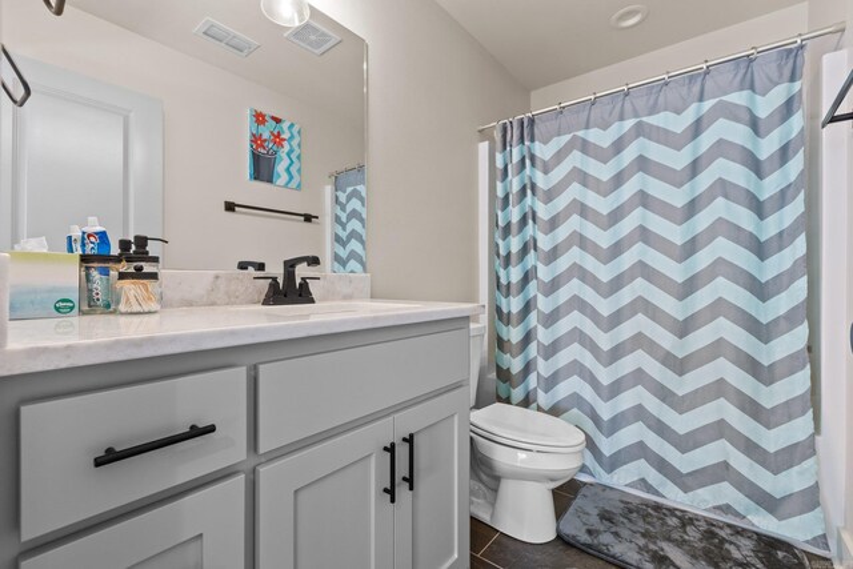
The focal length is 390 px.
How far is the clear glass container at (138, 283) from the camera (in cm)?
87.5
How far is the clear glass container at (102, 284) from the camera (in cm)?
87.5
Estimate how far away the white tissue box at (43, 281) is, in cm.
79.4
